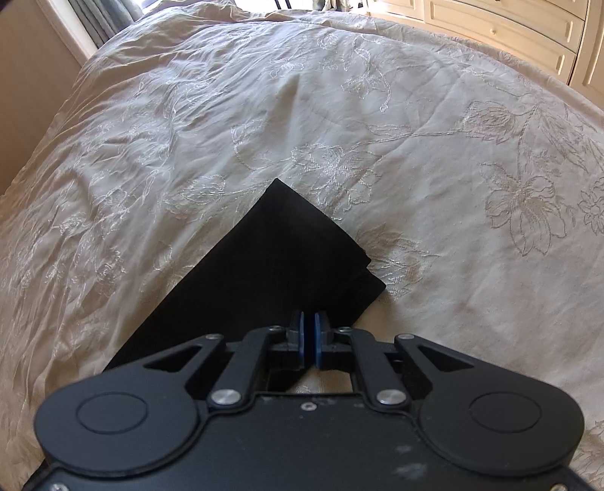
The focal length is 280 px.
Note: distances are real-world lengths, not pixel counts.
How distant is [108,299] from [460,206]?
31.1 centimetres

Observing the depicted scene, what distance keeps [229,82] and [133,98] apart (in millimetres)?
314

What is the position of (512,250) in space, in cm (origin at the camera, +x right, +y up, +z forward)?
(13.3, -0.1, 14.9)

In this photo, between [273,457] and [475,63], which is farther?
[475,63]

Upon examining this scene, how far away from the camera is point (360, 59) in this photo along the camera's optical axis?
0.928ft

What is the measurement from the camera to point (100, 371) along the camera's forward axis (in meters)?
0.192

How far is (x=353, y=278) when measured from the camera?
15.6 cm

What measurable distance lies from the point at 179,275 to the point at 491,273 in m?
0.222

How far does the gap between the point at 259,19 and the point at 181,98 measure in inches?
17.35

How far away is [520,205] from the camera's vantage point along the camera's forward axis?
157 mm

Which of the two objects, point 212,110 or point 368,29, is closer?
point 212,110

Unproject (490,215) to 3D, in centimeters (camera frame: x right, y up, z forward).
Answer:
(12.4, 2.3, 16.3)

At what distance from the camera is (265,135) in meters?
0.256

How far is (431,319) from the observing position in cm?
15.2

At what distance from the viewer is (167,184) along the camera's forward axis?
0.254 metres

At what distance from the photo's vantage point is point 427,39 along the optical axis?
0.976 feet

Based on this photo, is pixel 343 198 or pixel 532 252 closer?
pixel 532 252

